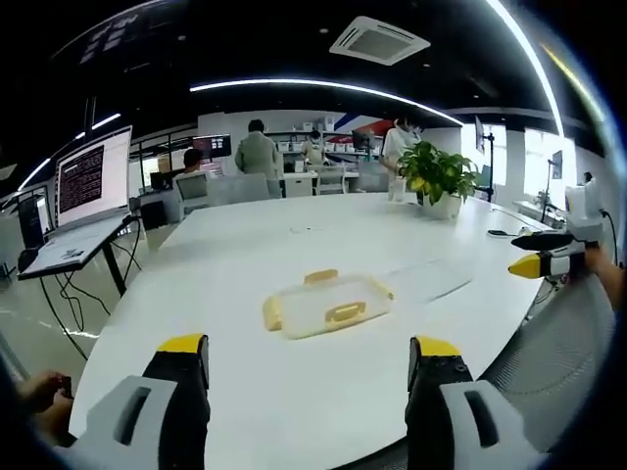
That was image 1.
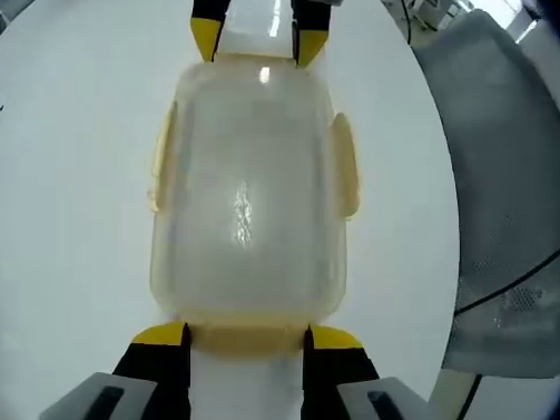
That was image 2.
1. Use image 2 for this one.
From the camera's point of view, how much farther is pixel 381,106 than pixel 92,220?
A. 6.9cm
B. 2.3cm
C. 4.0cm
A. 6.9cm
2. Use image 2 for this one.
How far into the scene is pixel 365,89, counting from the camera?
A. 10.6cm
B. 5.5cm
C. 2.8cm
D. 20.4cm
D. 20.4cm
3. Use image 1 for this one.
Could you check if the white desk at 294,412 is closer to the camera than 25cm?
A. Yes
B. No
A. Yes
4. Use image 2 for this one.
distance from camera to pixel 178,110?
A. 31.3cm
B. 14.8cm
B. 14.8cm
